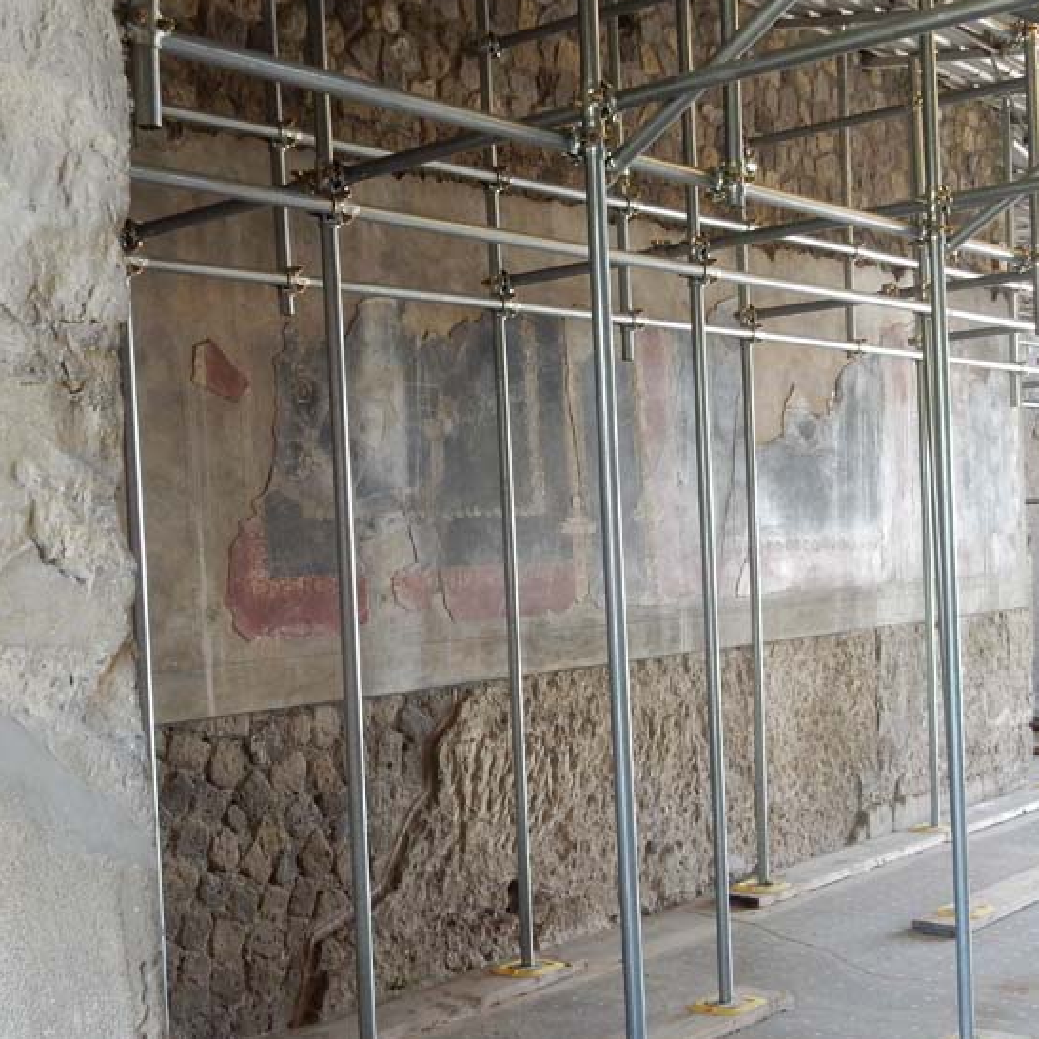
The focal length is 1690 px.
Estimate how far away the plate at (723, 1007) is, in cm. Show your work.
Edge pixels: (689, 1011), (769, 1000)
Real size ~ 28.2 cm
Size in the image = sqrt((769 - 689)**2 + (1011 - 1000)**2) = 81 px
Distance from the camera = focal length * real size / size in the image = 1690 * 28.2 / 81 = 588.4 cm
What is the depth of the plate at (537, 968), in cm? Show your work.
Edge pixels: (489, 974), (572, 965)
Real size ~ 34.2 cm
Size in the image = sqrt((572 - 489)**2 + (974 - 965)**2) = 83 px
Distance from the camera = focal length * real size / size in the image = 1690 * 34.2 / 83 = 696.4 cm
